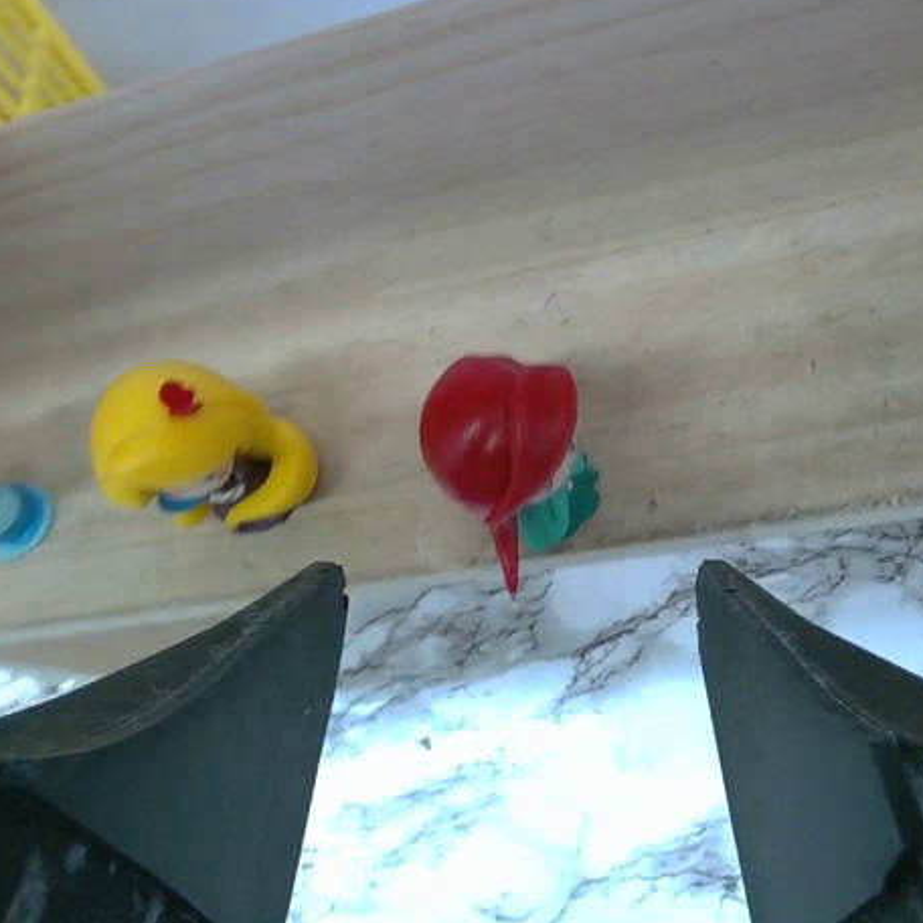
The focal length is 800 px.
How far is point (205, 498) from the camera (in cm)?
20.4
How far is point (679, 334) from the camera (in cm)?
20.6
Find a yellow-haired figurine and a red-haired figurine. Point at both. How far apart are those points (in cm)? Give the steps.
Yellow-haired figurine: pixel (191, 442), depth ≈ 17.1 cm
Red-haired figurine: pixel (496, 426), depth ≈ 15.7 cm
Difference across the image ≈ 6.7 cm
Depth difference = 17.1 − 15.7 = 1.4 cm
Distance = √(difference across the image² + depth difference²) = √(6.7² + 1.4²) = 6.8 cm
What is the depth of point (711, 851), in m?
0.357
